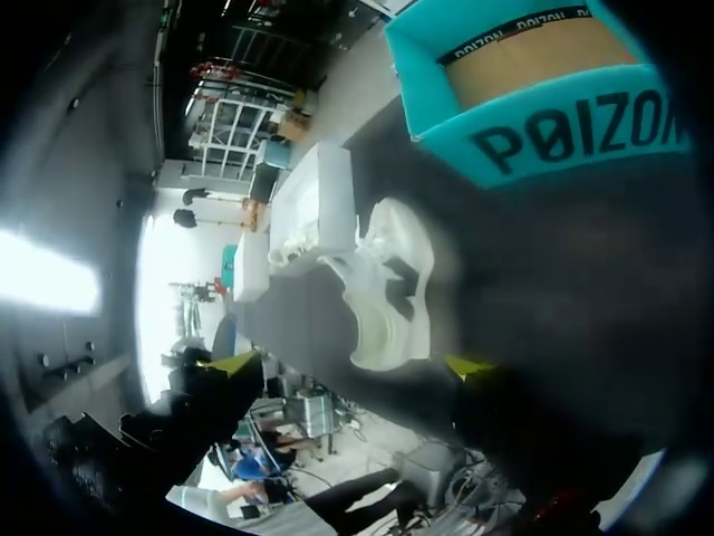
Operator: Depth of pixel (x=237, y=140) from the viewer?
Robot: The camera sees pixel (x=237, y=140) at a depth of 3.379 metres.
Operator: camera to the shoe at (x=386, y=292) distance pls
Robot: Seen from the camera, the shoe at (x=386, y=292) lies at a depth of 0.333 metres.
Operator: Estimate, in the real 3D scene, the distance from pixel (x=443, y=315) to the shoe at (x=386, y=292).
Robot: Pixel (x=443, y=315) and the shoe at (x=386, y=292) are 0.101 metres apart.
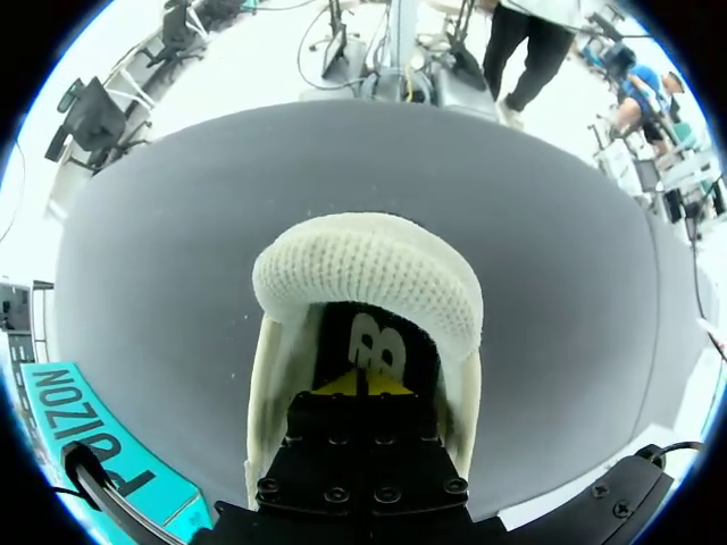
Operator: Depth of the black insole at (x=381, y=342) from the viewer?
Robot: The camera sees the black insole at (x=381, y=342) at a depth of 0.116 metres.
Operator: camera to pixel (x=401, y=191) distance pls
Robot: Seen from the camera, pixel (x=401, y=191) lies at a depth of 0.158 metres.
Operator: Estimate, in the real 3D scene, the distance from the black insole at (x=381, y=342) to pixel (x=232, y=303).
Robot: The black insole at (x=381, y=342) and pixel (x=232, y=303) are 0.111 metres apart.
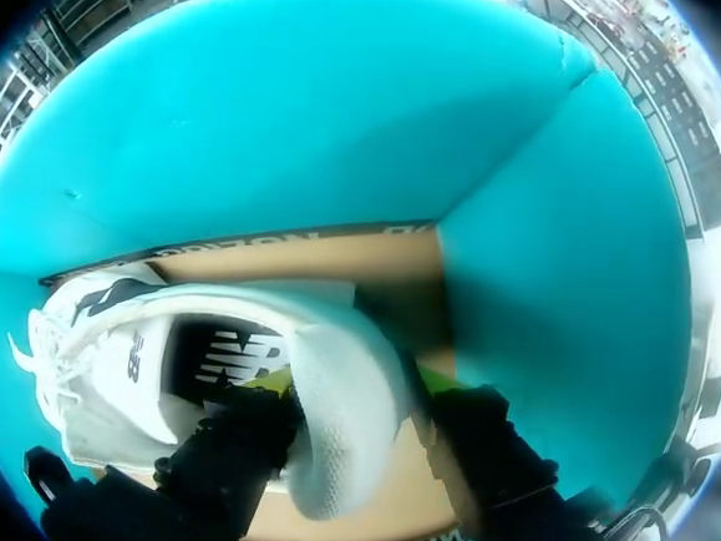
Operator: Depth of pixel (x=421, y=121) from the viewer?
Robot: The camera sees pixel (x=421, y=121) at a depth of 0.063 metres.
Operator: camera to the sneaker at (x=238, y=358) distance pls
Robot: Seen from the camera, the sneaker at (x=238, y=358) lies at a depth of 0.112 metres.
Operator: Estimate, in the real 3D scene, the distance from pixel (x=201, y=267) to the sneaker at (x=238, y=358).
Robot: Pixel (x=201, y=267) and the sneaker at (x=238, y=358) are 0.079 metres apart.
